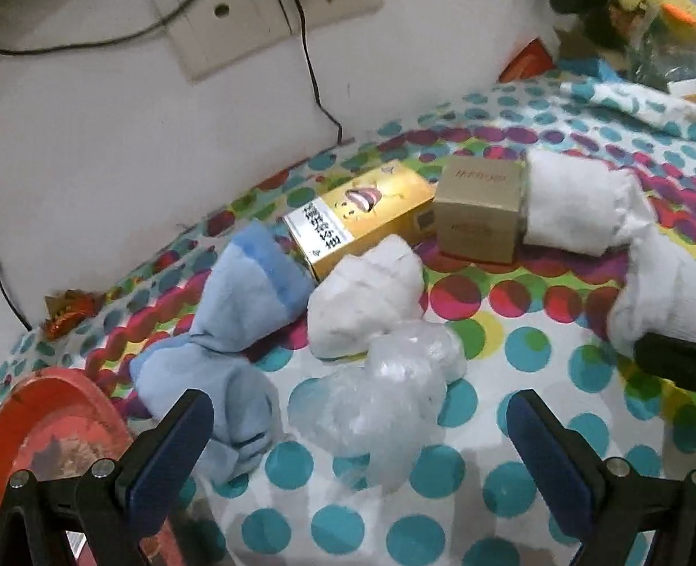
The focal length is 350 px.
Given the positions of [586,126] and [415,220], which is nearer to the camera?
[415,220]

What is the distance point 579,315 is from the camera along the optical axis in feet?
0.496

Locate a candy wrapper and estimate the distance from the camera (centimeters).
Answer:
(68,309), 25.9 centimeters

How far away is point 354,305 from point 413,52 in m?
0.256

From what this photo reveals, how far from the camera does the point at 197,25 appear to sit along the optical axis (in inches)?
7.18

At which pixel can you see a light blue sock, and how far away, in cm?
[229,339], 16.4 cm

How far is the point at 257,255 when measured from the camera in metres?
0.180

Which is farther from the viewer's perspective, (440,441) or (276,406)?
(276,406)

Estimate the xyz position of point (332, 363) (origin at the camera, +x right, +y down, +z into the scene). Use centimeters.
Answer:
(-0.8, 4.1, 17.6)

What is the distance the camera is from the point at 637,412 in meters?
0.112

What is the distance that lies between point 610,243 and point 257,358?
0.682 feet

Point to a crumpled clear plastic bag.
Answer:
(390, 394)

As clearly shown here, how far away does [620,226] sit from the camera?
0.461 ft

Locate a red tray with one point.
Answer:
[42,435]

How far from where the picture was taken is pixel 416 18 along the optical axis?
24.4cm

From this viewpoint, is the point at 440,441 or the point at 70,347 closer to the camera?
the point at 440,441

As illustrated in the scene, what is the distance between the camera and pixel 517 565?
94 mm

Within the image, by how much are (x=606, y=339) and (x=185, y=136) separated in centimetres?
31.4

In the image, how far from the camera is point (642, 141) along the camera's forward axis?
21.4 cm

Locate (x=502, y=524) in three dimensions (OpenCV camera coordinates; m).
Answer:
(0.062, 0.098, 0.107)

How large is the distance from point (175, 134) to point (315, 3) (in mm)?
149
